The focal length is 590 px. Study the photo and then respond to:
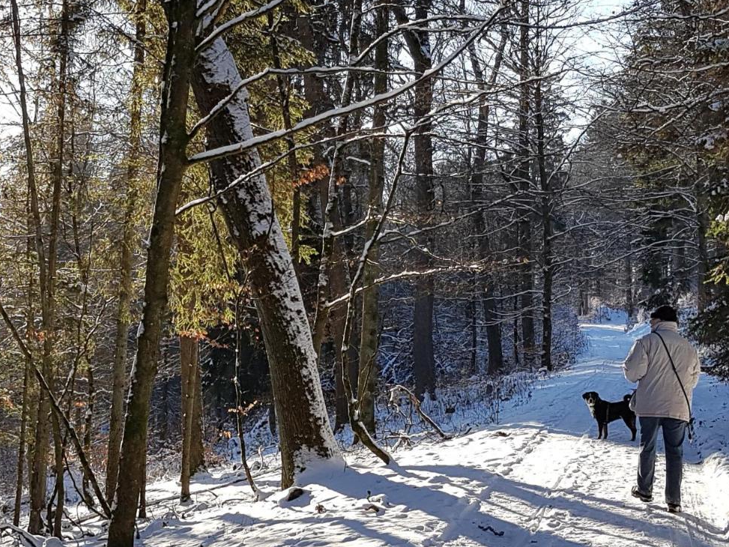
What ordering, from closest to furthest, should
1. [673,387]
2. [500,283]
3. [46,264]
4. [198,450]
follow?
[673,387]
[46,264]
[198,450]
[500,283]

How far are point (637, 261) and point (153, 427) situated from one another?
32364 mm

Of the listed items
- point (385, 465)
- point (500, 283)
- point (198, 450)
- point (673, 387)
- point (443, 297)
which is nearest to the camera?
point (673, 387)

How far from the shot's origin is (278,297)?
21.2 ft

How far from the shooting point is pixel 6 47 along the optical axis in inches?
375

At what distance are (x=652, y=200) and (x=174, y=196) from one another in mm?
26224

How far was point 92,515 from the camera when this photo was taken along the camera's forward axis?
506 inches

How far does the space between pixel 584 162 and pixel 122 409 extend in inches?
777

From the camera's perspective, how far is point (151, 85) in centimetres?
939

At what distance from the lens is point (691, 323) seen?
539 inches

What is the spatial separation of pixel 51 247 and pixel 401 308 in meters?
26.1

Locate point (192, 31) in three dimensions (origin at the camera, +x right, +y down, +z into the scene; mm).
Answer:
(-1213, -1702, 4099)

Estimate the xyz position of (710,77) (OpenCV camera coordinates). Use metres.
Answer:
(4.83, -2.74, 8.27)

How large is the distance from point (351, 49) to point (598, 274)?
3485cm

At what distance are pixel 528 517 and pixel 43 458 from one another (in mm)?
8972

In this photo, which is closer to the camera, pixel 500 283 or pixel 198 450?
pixel 198 450

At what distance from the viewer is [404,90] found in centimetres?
366

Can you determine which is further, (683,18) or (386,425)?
(386,425)

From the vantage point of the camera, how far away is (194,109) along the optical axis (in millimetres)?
8689

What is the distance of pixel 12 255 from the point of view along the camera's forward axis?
12.3 metres

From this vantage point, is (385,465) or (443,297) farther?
(443,297)

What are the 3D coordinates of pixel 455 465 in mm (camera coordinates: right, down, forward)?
(1084, 2277, 7176)

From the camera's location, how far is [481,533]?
486 cm
